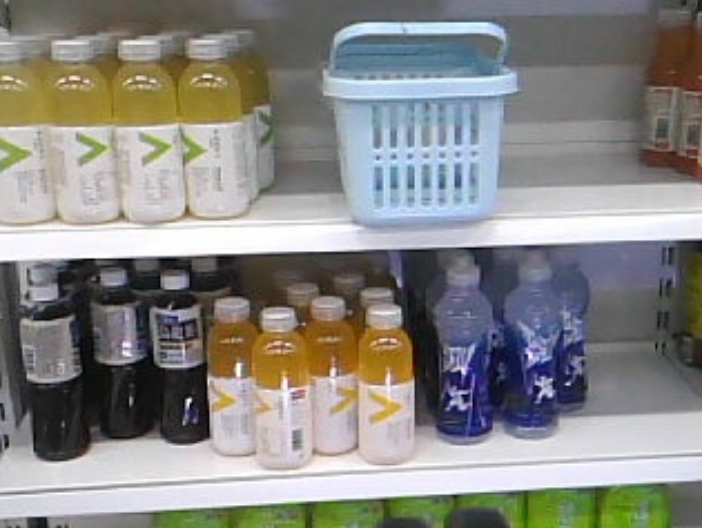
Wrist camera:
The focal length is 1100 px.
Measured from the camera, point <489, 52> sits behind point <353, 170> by 0.34 meters.
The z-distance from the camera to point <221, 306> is 1.27 meters.
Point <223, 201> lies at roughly 1.18 meters from the camera.
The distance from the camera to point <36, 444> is 1.31 meters.
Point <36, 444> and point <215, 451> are 0.20 meters apart.
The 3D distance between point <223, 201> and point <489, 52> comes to 0.49 meters.
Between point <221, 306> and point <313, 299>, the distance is 0.10 meters.
